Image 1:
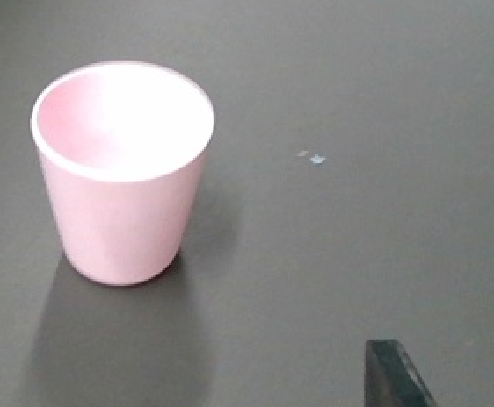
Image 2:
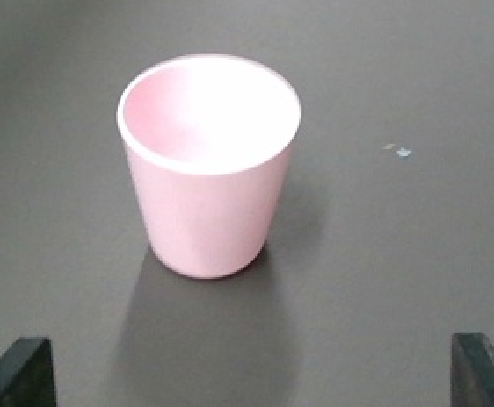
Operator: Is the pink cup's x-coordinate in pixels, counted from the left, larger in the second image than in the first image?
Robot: yes
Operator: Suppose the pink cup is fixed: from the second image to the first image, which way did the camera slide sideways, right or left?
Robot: right
